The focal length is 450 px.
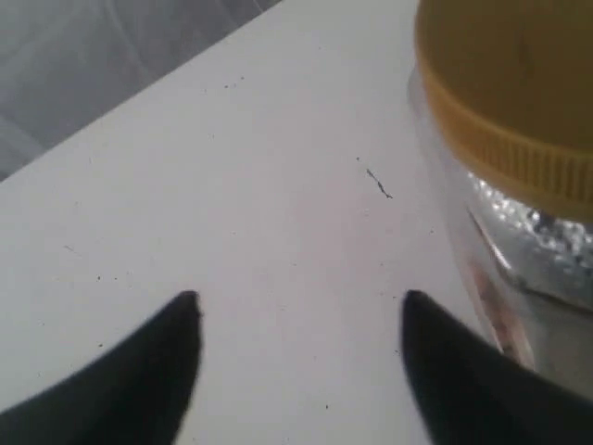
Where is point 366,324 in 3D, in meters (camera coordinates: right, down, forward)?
(0.037, 0.062, 0.233)

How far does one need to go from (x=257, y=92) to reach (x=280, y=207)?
13.0 cm

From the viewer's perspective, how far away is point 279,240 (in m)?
0.29

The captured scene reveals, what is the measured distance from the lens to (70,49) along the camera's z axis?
451 mm

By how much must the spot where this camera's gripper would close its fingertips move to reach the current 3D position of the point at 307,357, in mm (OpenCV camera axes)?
(5, 48, 117)

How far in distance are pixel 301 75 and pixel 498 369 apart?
32.5 centimetres

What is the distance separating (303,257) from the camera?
0.27 metres

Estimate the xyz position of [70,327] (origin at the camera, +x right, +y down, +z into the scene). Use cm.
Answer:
(-15.6, 8.8, 32.0)

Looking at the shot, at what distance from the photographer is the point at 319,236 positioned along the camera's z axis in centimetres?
27.6

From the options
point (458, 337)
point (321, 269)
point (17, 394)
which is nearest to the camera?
point (458, 337)

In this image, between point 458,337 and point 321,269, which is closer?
point 458,337

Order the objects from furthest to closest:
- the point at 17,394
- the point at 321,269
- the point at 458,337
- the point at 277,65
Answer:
the point at 277,65 > the point at 17,394 > the point at 321,269 > the point at 458,337

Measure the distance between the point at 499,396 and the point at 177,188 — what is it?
1.038ft

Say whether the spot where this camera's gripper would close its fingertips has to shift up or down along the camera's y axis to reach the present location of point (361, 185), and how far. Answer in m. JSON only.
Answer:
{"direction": "up", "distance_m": 0.042}

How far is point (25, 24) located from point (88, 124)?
0.12 meters

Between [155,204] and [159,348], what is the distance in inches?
11.19

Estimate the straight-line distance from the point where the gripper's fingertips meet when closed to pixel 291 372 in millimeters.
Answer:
129

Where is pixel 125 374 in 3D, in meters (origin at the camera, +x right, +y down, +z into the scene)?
(-0.029, 0.029, 0.078)

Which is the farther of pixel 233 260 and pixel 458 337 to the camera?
pixel 233 260

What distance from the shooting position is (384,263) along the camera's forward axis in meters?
0.25

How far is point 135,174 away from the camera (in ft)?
1.29

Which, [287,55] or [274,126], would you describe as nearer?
[274,126]

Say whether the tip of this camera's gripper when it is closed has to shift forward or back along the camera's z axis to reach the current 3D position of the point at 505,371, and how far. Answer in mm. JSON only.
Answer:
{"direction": "back", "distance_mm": 39}

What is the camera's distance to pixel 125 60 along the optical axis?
47.6 cm

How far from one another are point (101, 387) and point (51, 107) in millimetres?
484

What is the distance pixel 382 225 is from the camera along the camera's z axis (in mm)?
262

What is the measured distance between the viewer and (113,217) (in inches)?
14.68
